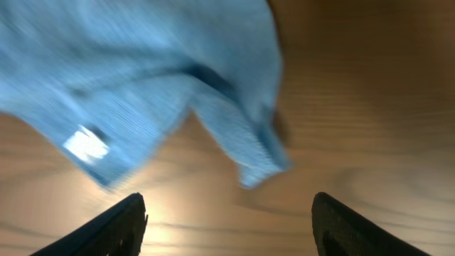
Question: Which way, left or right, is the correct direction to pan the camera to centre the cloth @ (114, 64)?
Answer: left

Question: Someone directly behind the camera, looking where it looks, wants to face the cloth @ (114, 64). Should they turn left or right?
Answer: left

